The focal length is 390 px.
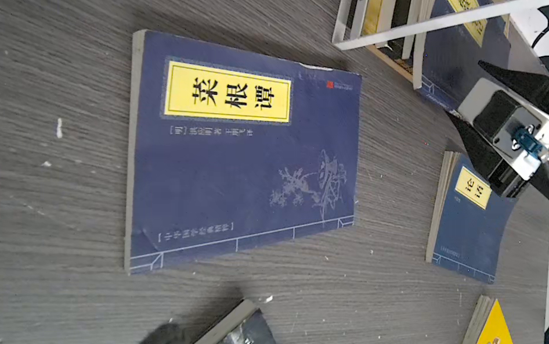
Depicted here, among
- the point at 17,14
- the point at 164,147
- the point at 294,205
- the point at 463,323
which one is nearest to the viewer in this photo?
the point at 17,14

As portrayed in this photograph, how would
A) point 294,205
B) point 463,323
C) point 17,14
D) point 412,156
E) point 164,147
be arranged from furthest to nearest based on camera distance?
point 463,323, point 412,156, point 294,205, point 164,147, point 17,14

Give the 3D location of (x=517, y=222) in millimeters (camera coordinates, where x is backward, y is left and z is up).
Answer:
(-614, -425, -86)

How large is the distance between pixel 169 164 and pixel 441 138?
33.6 cm

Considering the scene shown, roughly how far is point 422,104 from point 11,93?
36.5 centimetres

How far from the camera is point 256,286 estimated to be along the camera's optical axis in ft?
1.037

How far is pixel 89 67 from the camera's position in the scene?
9.50 inches

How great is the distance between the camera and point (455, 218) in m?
0.462

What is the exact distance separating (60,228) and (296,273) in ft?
0.551

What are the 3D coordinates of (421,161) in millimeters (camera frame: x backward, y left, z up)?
(-433, -173, 11)

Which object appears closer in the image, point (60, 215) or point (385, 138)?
point (60, 215)

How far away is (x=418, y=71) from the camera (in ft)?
1.046

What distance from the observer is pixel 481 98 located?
0.245m

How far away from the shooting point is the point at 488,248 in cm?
52.0

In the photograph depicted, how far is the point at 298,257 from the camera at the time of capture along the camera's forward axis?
337mm

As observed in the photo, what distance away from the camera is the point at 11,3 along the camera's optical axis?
0.220 m

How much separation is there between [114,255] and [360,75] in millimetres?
223

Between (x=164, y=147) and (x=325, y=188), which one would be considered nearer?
(x=164, y=147)

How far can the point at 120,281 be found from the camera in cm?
26.1

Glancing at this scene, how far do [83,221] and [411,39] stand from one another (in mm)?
264

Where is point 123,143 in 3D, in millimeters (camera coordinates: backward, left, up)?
(-255, 83, 18)

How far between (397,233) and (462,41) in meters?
0.203

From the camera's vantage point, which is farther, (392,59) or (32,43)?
(392,59)
